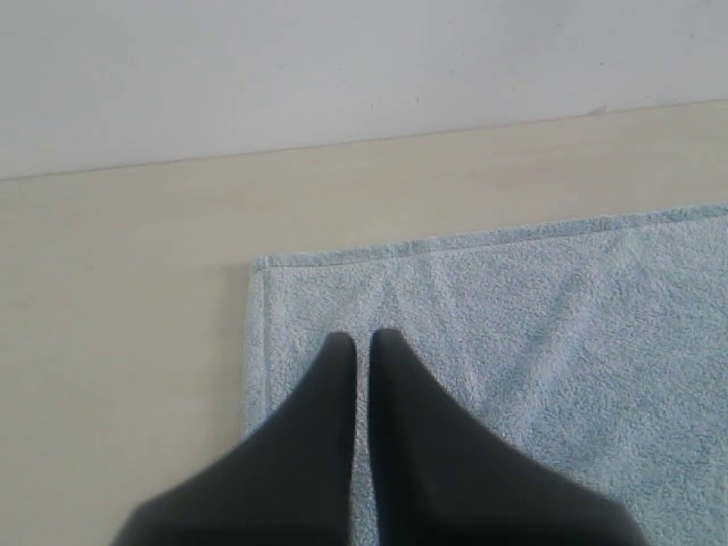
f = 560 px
Question: How far does the surface at (x=49, y=44) sit from the surface at (x=38, y=421)? A rough figure will do.
Answer: approximately 34 centimetres

Question: What is the distance between the camera and the surface at (x=487, y=448)? A rough figure will do.
Answer: approximately 7 centimetres

Question: Of the surface at (x=408, y=146) and the surface at (x=38, y=421), which one is farther from the camera?
Answer: the surface at (x=408, y=146)

Question: Depth check: is the surface at (x=245, y=363) in front of the surface at (x=49, y=44) from the camera's point of view? Reply YES or NO.
Answer: YES

Question: Is the surface at (x=328, y=52) at less than 96 centimetres from the camera? Reply YES or NO.
Answer: YES

Question: Distance of the surface at (x=312, y=101) from the lens? A rough figure will do.
Answer: approximately 61 centimetres

Question: how far is it the surface at (x=312, y=101) to the surface at (x=328, y=52)
A rough figure will do.
Answer: approximately 6 centimetres

